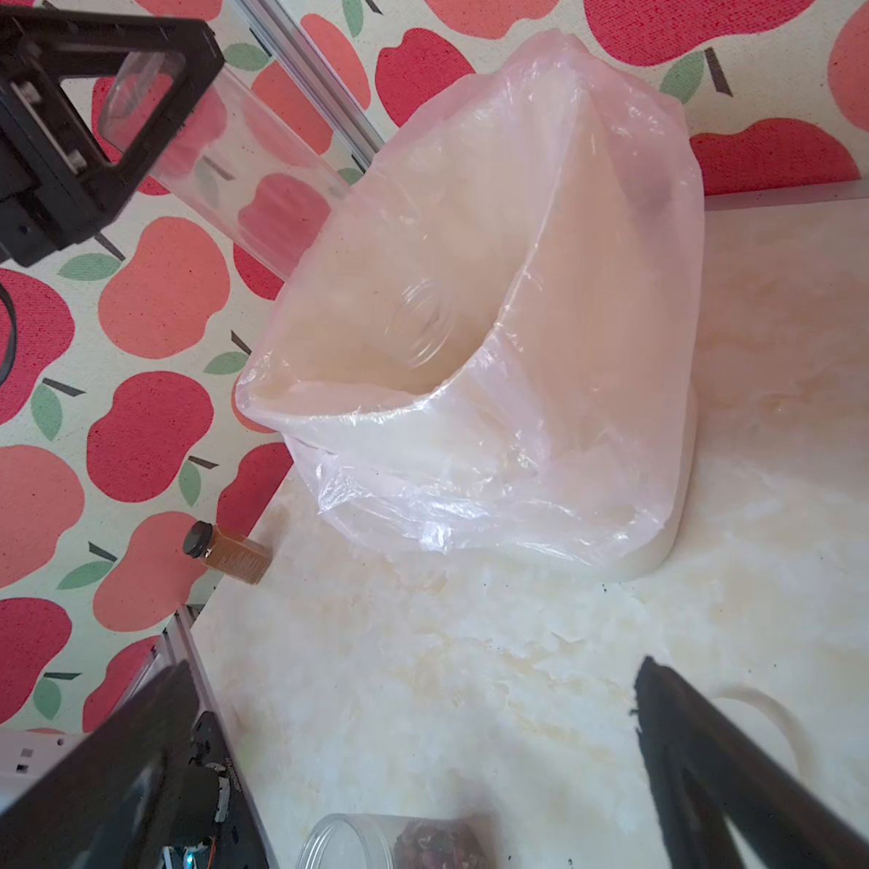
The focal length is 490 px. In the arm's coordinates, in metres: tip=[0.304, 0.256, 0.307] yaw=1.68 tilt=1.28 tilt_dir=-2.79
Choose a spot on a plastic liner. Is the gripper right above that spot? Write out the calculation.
Plastic liner: at (502, 481)
Going straight down, the gripper lands at: (743, 824)
Error right in the image: about -0.009 m
Error up in the image: about 0.092 m
Image right, in the arm's axes = (cos(yaw), sin(yaw)) = (cos(1.68), sin(1.68)) = (-0.109, 0.994)
Image up, in the arm's axes = (-sin(yaw), cos(yaw)) = (-0.994, -0.109)
Move = error right * image right + error up * image up = -0.009 * (-0.109, 0.994) + 0.092 * (-0.994, -0.109) = (-0.090, -0.019) m
New position = tip + move = (0.304, 0.256) + (-0.090, -0.019) = (0.214, 0.237) m
Length of the move = sqrt((-0.090)^2 + (-0.019)^2) = 0.092 m
Lined up (within 0.02 m)? 0.092 >= 0.02, so no
